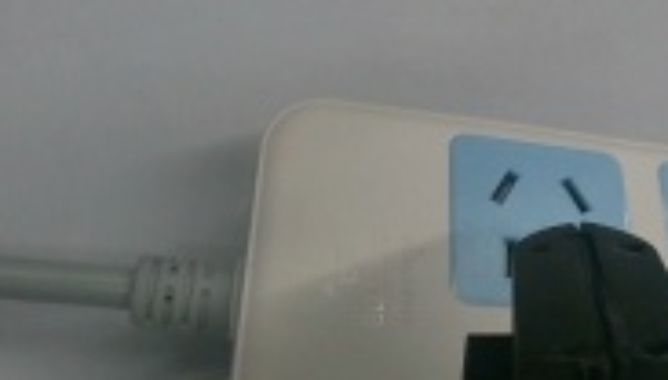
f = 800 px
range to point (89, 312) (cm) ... 15.5
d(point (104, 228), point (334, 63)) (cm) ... 6.3
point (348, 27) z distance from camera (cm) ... 19.7
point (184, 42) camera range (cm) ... 18.9
